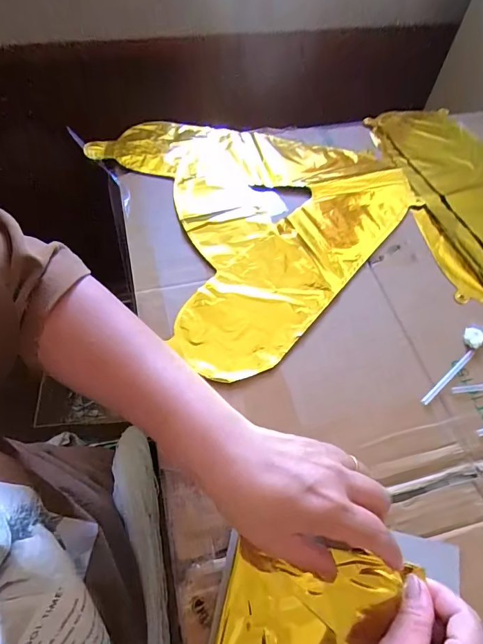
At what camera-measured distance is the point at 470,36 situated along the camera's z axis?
0.733 m

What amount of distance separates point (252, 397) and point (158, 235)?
0.734ft

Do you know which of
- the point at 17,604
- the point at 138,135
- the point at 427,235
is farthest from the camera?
the point at 138,135

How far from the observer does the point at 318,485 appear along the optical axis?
0.229 m

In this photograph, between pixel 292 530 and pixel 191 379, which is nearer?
pixel 292 530

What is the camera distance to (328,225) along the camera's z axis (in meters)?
0.462

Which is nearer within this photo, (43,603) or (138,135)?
(43,603)

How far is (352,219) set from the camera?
0.470 metres

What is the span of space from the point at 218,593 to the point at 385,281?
0.331 meters

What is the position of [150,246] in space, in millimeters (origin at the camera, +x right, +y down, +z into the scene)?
(-102, -84, 437)

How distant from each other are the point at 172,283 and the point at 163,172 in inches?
7.21

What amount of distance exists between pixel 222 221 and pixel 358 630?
38.9cm

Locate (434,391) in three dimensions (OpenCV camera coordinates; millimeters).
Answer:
(173, 63, 349)

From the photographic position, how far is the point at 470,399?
351 millimetres

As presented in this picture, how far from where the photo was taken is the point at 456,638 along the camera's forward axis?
21.4 cm

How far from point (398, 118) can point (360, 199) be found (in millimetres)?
228

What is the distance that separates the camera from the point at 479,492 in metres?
0.306

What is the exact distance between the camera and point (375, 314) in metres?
0.395

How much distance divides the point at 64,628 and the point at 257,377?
228 millimetres

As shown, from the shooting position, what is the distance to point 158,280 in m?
0.404

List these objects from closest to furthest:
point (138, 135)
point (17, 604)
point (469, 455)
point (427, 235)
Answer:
point (17, 604) < point (469, 455) < point (427, 235) < point (138, 135)

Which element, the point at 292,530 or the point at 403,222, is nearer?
the point at 292,530

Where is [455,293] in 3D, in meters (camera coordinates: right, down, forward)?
(0.226, -0.029, 0.416)
